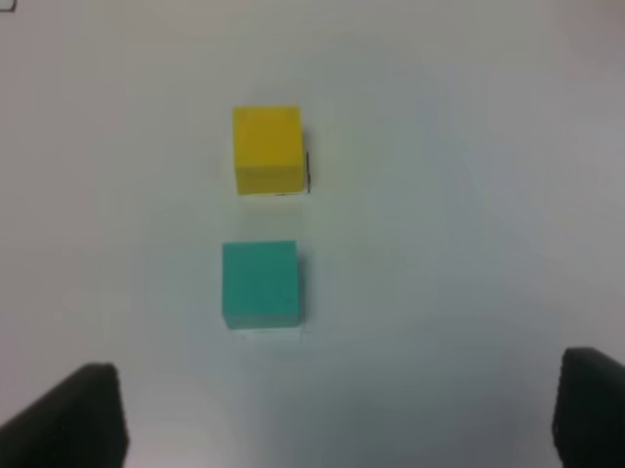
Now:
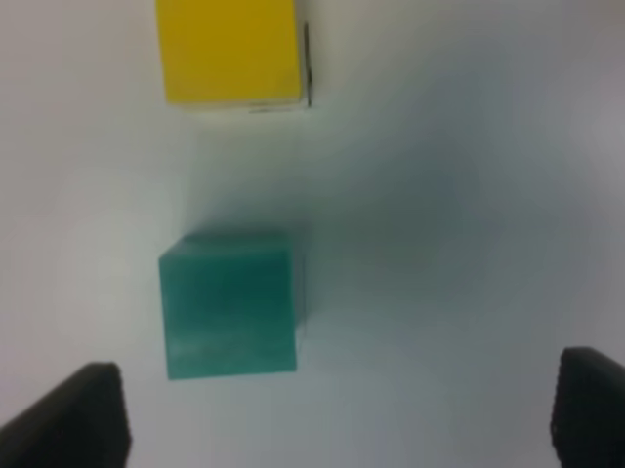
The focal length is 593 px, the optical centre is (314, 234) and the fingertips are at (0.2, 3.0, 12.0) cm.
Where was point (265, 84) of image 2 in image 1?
[284, 159]
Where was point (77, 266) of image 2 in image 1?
[166, 266]
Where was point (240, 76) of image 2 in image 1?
[272, 154]
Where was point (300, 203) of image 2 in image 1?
[303, 242]
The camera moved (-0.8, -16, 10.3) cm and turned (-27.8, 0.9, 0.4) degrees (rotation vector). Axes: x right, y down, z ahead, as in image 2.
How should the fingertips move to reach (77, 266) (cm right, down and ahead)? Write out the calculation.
In image 1: (166, 266)
Lens distortion: small
Corrected for the turn = (166, 266) rotated by (27.8, -0.9, -0.4) degrees = (140, -38)
Shift in y = -38 - 266 = -304 px
Pixels from centre = -38 - 234 = -272 px
Depth = (focal length * move down - pixels from centre * move ahead) / shift = (593 * (-16) - (-272) * 10.3) / (-304) = (-9488 - (-2801.6)) / (-304) = -6686.4 / (-304) = 22.0 cm
Right of the camera = (x - centre x) * depth / focal length = (77 - 314) * 22.0 / 593 = -8.8 cm
Down from the camera = (y - centre y) * depth / focal length = (266 - 234) * 22.0 / 593 = 1.2 cm
From the fingertips = (right, down, depth) - fingertips = (-8.8, 1.2, 22.0) - (0.2, 3.0, 12.0) = (-9.0, -1.8, 10.0) cm
Between the fingers? no
